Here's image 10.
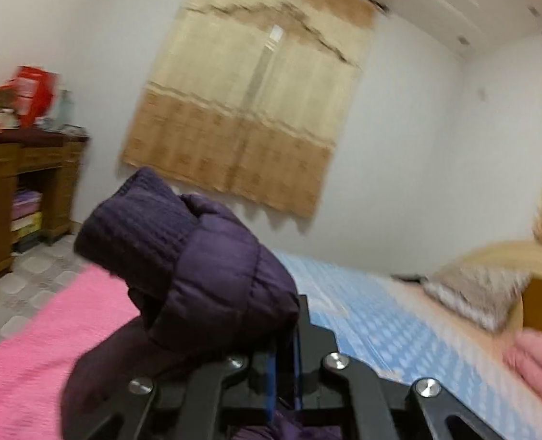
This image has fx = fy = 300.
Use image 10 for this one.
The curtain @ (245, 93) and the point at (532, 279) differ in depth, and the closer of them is the point at (532, 279).
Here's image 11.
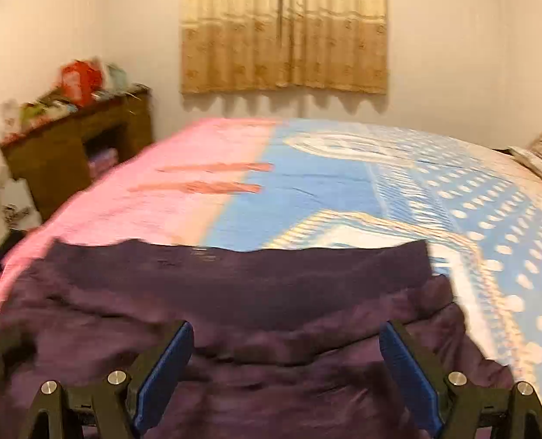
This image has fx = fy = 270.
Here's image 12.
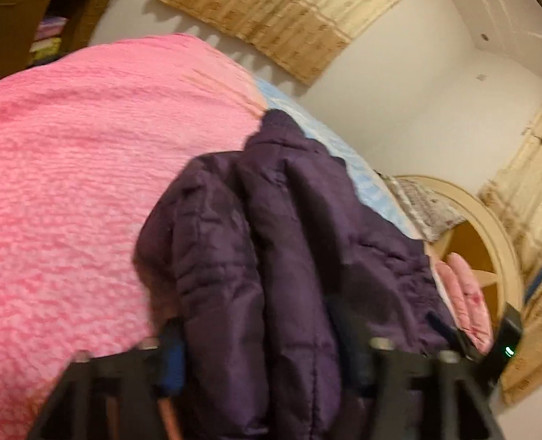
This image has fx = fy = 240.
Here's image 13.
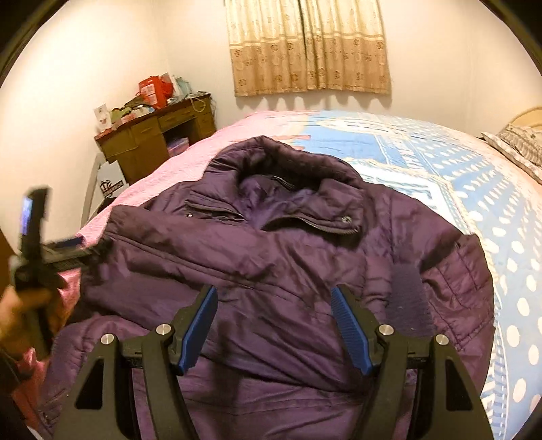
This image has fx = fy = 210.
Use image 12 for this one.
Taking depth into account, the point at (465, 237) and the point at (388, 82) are 1.5 meters apart.
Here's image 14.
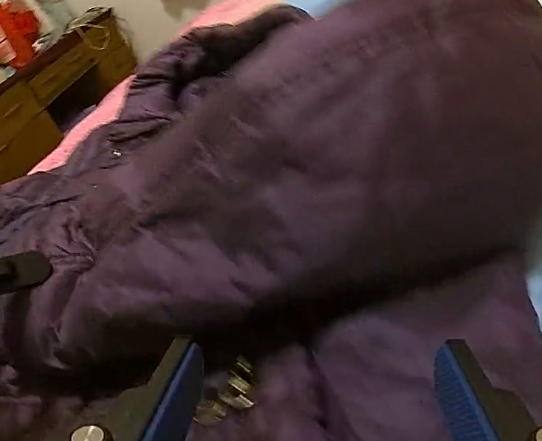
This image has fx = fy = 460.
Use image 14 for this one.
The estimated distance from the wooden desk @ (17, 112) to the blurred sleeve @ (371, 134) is 1.8 meters.
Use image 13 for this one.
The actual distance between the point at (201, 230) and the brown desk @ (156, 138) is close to 1.6 meters.
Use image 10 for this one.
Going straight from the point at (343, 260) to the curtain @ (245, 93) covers 1.5 meters.
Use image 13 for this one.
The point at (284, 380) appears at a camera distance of 0.1 meters.
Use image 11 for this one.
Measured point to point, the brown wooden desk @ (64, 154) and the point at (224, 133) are 1.1 meters apart.
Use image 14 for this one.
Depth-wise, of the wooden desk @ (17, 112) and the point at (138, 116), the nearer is the point at (138, 116).
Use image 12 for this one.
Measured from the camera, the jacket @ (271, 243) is 0.1 meters away.
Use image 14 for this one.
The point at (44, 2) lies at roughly 2.1 meters from the camera.
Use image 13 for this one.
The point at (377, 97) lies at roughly 1.4 meters from the camera.
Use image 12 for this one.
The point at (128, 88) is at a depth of 0.2 meters.
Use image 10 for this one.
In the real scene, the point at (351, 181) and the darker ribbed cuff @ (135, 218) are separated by 2.2 meters, point to point.
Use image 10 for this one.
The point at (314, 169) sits 2.1 meters from the camera.
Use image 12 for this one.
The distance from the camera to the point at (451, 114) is 1.6 meters.
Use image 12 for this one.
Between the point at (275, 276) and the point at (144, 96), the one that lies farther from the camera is the point at (144, 96).
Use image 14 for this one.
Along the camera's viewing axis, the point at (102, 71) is 2.1 meters out.
